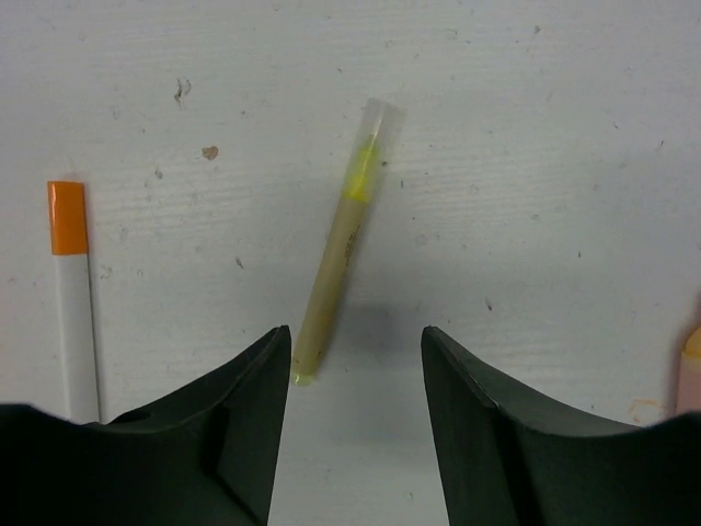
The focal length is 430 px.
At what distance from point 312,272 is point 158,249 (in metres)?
0.07

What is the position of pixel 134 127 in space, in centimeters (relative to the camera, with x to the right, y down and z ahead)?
(-9.3, -5.9, 17.6)

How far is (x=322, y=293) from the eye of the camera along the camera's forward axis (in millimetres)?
180

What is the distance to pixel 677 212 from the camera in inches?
6.85

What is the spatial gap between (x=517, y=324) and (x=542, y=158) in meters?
0.07

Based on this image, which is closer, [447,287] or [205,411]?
[205,411]

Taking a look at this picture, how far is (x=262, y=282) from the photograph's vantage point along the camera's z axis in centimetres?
18.3

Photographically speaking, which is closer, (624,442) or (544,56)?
(624,442)

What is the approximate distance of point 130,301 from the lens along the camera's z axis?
0.612 ft

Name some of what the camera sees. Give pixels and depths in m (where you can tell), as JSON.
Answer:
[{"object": "orange cap", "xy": [68, 219], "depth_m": 0.176}, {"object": "clear cap", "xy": [376, 129]}]

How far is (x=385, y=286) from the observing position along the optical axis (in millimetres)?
182

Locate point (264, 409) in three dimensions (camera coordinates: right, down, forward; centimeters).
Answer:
(-2.3, 3.4, 10.6)

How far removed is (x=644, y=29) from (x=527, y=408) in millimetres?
166

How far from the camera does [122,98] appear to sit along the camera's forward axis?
175 millimetres

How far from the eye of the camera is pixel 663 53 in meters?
0.17

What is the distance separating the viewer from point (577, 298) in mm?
180

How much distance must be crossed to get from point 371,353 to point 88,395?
12.8 cm

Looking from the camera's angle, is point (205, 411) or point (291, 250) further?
point (291, 250)
